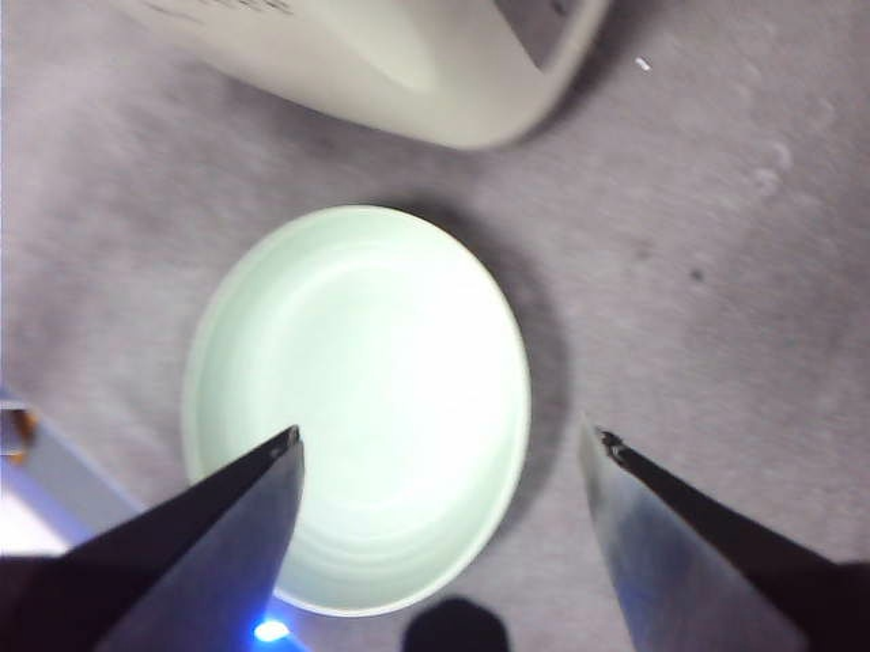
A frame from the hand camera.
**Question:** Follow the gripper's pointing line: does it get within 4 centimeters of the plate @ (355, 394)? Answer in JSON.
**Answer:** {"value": false}

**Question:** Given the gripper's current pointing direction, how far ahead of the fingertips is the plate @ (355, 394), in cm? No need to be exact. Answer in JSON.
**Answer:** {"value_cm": 17}

